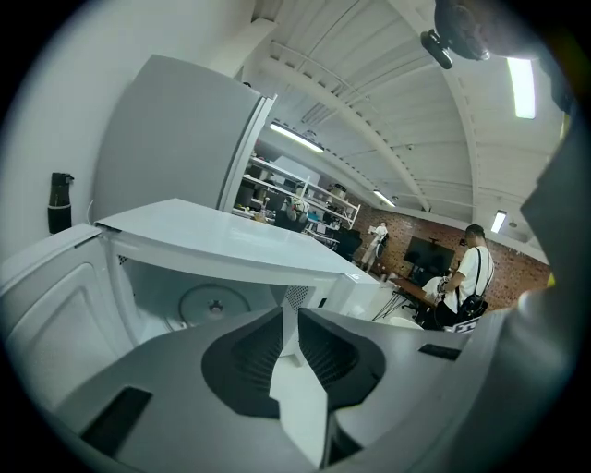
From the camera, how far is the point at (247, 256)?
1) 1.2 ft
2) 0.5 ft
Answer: 2)
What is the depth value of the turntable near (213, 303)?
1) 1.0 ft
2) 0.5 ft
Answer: 1)
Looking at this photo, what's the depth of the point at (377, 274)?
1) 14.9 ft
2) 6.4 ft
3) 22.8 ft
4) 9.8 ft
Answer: 1)
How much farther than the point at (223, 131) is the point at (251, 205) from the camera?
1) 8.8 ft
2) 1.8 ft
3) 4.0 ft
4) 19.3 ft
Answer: 1)
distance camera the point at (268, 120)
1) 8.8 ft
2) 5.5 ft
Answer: 1)
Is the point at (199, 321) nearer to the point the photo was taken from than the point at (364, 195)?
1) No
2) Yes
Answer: 2)
